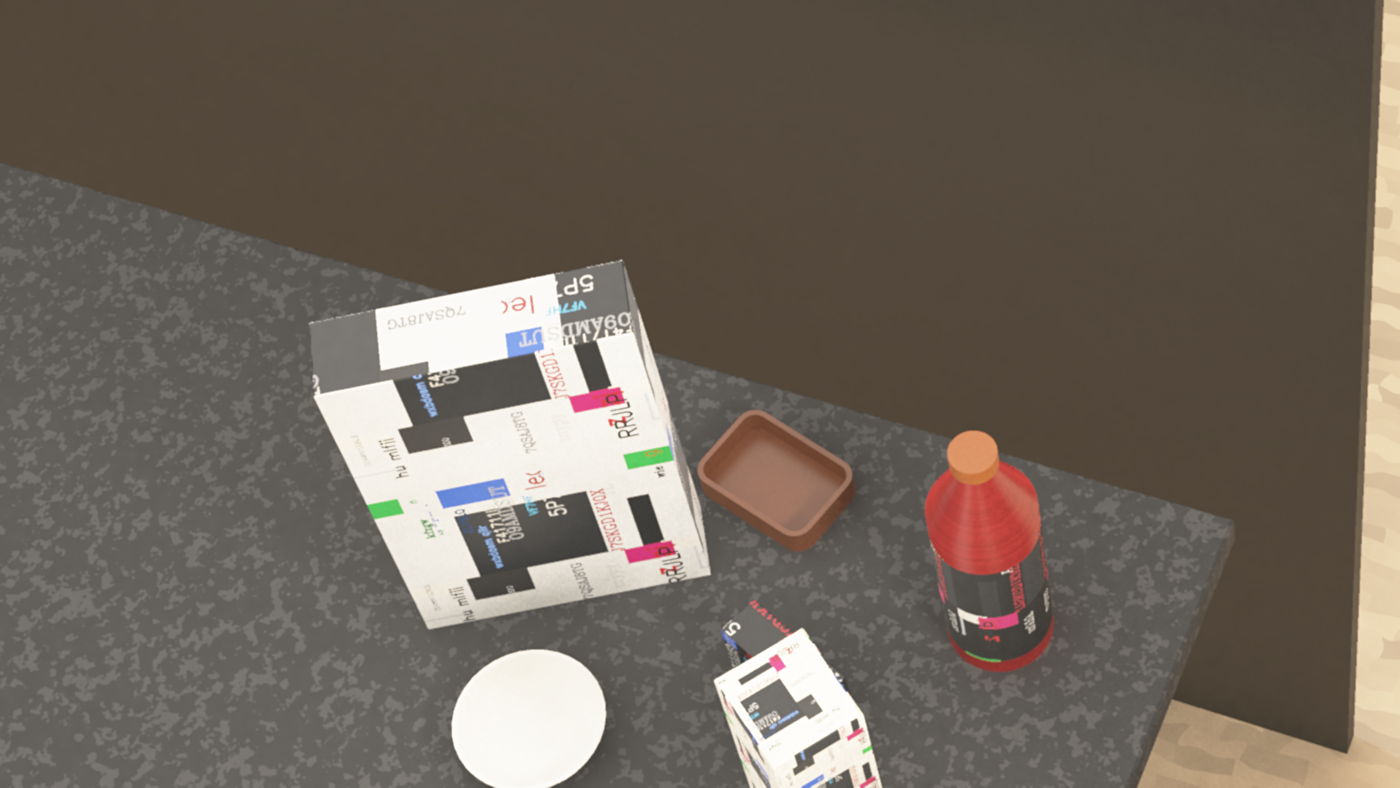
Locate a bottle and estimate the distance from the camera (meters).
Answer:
(989, 557), 1.912 meters

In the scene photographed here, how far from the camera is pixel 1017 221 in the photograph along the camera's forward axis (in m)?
2.37

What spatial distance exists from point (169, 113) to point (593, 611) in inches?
35.15

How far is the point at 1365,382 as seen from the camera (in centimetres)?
237.9

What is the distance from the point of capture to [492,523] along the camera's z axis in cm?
202.1

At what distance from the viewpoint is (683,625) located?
2.10 metres

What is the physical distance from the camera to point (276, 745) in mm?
2096

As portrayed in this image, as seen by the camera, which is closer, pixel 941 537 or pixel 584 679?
pixel 941 537

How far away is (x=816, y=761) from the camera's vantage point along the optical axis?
5.966ft

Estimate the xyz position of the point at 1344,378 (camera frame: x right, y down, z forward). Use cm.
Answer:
(48.7, -1.2, 236.3)

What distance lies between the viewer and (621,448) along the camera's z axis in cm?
196.6

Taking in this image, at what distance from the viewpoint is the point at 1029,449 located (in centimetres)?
266.2

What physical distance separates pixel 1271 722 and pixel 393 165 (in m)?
0.96

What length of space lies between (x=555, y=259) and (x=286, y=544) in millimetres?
616

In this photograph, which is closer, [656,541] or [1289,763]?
[656,541]

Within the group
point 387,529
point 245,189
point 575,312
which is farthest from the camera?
point 245,189

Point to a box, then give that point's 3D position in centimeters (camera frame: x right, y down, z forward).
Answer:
[513, 444], at (-11.6, 3.1, 194.6)

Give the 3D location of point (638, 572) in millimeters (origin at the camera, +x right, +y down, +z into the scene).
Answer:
(-41, 120, 2097)

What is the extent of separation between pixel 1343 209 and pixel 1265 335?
7.79 inches
